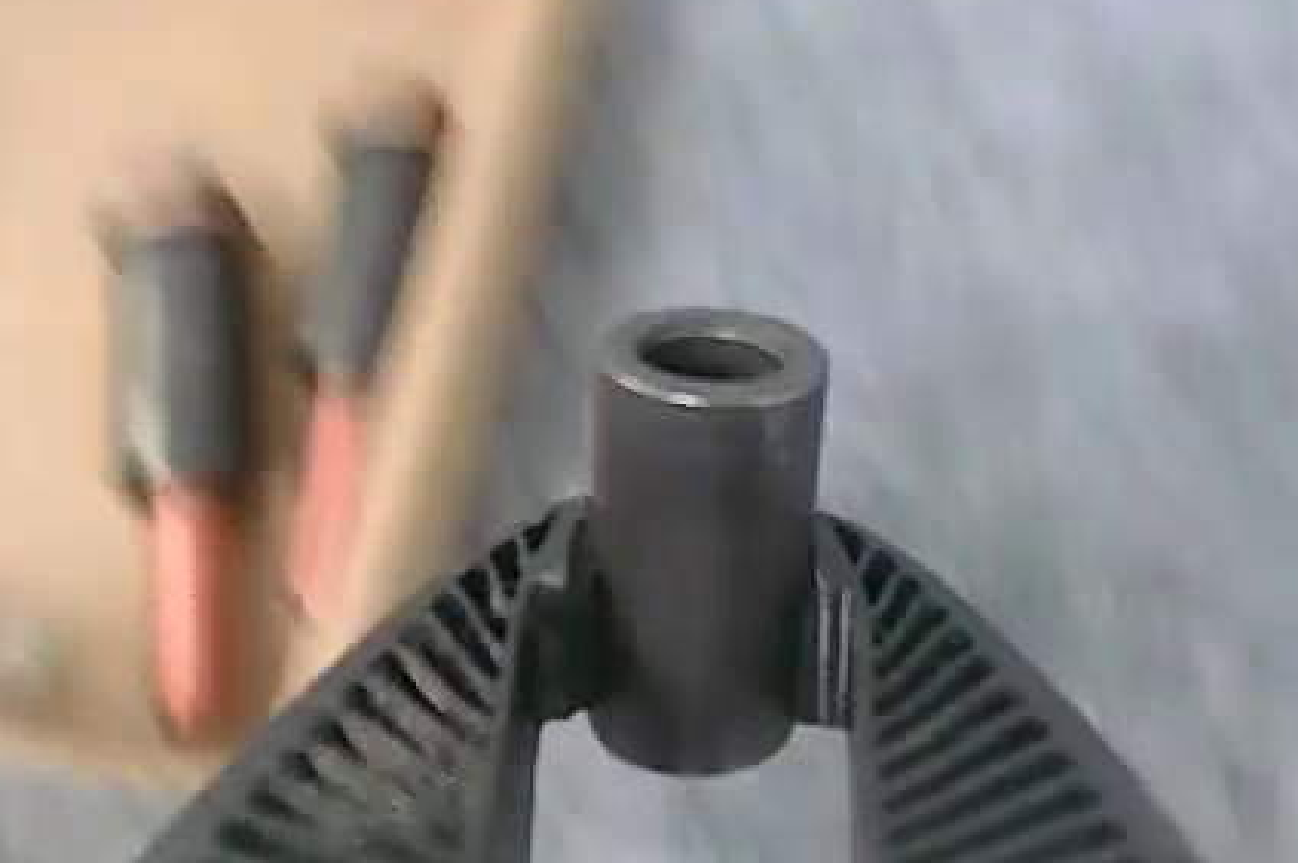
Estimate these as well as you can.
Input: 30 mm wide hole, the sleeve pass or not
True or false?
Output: true
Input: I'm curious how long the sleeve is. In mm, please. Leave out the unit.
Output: 40
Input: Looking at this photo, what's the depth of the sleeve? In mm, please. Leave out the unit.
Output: 109
